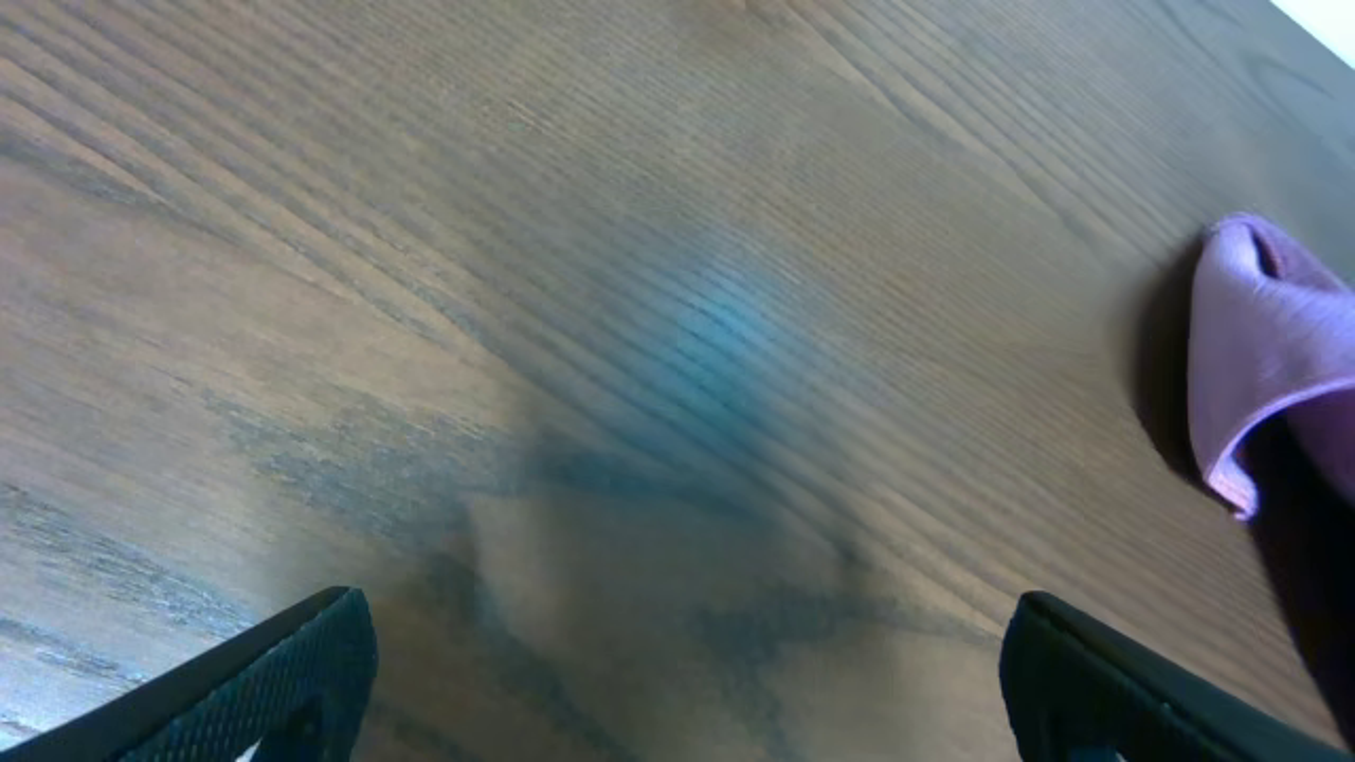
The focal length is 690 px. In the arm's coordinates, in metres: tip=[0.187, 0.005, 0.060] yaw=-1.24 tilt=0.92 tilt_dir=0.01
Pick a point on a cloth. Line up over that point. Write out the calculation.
Cloth: pixel (1296, 377)
Going straight down, the gripper lands at: (553, 642)
Error right in the picture ≈ 0.240 m
Error up in the picture ≈ 0.089 m
Picture right, in the arm's axes = (cos(yaw), sin(yaw)) = (cos(-1.24), sin(-1.24)) = (0.325, -0.946)
Picture up, in the arm's axes = (-sin(yaw), cos(yaw)) = (0.946, 0.325)
Move = error right × picture right + error up × picture up = 0.240 × (0.325, -0.946) + 0.089 × (0.946, 0.325) = (0.162, -0.198) m
Target = tip + move = (0.187, 0.005) + (0.162, -0.198) = (0.349, -0.193) m
Length of the move = √(0.162² + (-0.198)²) = 0.256 m
Lined up to begin with (within 0.02 m)? 0.256 ≥ 0.02, so no
